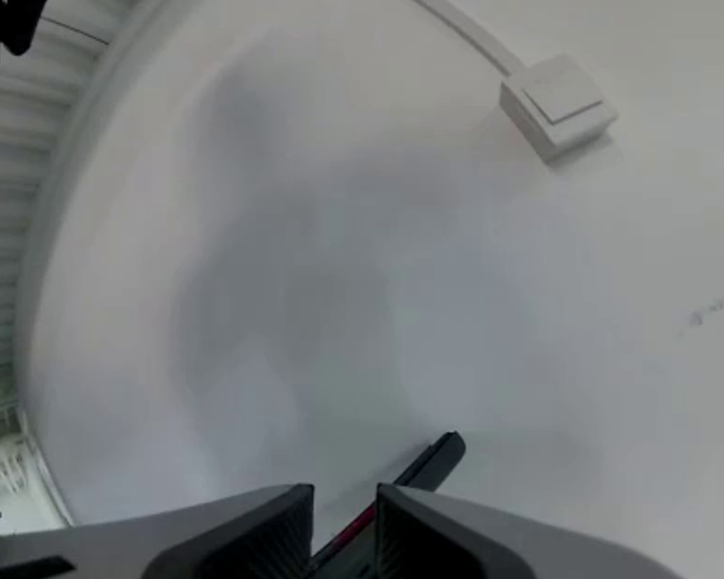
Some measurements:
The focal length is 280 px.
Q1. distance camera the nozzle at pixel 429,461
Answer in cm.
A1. 23.9

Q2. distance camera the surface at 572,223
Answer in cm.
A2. 26.4

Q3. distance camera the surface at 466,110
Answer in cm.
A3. 30.4

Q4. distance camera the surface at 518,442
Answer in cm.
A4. 26.9

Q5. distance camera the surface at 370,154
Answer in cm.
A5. 34.3

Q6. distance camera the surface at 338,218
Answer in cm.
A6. 35.5

